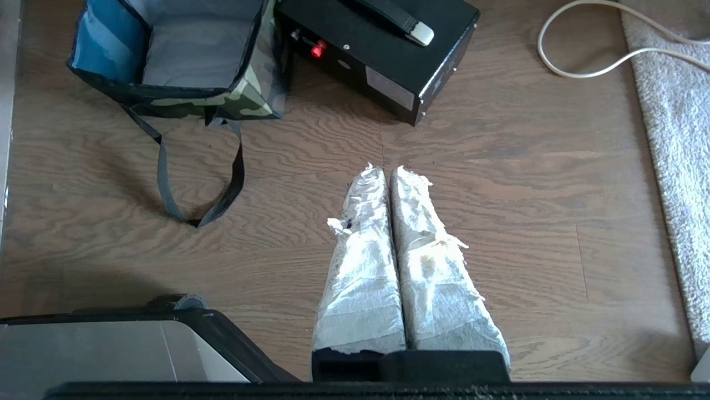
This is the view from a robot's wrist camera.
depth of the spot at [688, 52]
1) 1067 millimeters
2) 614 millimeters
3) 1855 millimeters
2) 614 millimeters
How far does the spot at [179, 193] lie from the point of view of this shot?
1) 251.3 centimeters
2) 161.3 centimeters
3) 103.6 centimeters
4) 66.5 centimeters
4) 66.5 centimeters
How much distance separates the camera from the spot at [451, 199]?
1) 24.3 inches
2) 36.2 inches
1) 24.3 inches
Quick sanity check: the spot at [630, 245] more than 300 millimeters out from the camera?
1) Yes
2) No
1) Yes
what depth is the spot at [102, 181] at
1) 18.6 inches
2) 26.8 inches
2) 26.8 inches
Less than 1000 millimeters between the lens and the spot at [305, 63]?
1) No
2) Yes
2) Yes
